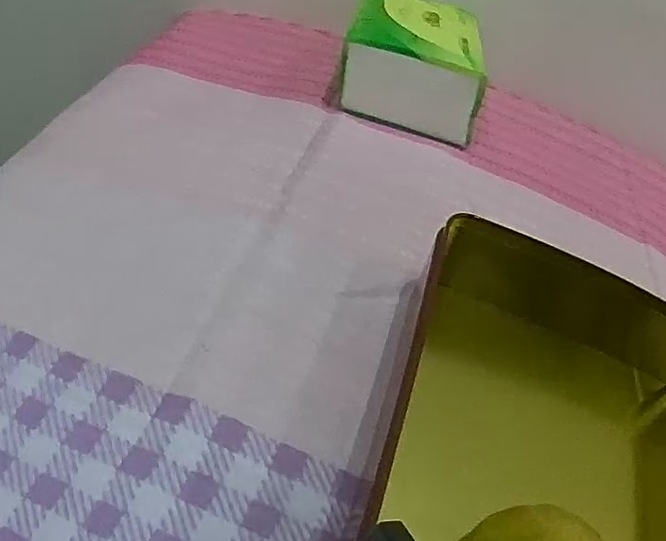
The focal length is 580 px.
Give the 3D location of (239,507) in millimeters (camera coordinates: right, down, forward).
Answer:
(-31, 83, 190)

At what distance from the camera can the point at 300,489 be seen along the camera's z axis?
200 mm

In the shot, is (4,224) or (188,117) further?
(188,117)

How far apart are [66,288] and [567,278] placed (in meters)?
0.23

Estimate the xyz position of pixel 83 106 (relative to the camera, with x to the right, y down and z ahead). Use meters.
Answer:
(-0.157, -0.114, 0.349)

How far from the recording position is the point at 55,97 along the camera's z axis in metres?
0.61

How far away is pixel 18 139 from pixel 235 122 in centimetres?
46.5

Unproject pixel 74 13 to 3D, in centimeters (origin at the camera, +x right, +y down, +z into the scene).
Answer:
(-24.6, -28.0, 52.1)

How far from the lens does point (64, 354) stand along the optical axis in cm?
21.7

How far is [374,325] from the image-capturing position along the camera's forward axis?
10.30 inches

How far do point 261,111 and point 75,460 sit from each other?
25.9cm

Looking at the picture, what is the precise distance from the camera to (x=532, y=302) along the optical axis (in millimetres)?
279

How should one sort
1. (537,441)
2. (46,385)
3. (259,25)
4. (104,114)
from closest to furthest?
(46,385) → (537,441) → (104,114) → (259,25)

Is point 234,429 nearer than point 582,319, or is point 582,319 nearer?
point 234,429

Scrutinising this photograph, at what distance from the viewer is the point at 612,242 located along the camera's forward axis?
36.0 cm

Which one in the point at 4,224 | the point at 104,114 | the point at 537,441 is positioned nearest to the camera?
the point at 537,441

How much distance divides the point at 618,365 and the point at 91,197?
0.29 m

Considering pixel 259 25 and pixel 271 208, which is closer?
pixel 271 208

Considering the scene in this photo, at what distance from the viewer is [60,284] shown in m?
0.24

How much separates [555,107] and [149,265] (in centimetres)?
38.3

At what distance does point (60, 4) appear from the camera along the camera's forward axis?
1.693 feet

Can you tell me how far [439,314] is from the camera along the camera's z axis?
0.27m

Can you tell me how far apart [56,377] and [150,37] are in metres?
0.43
